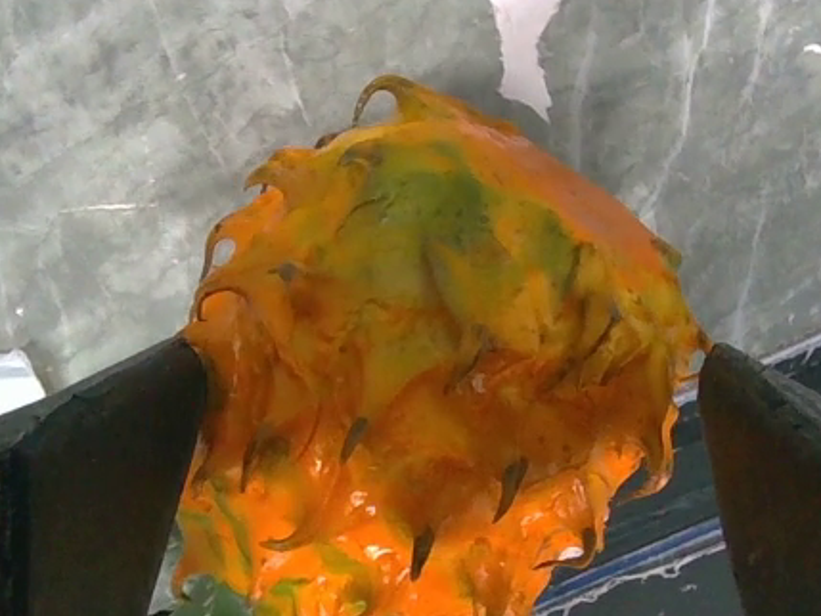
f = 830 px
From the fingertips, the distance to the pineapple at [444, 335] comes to 22 mm.
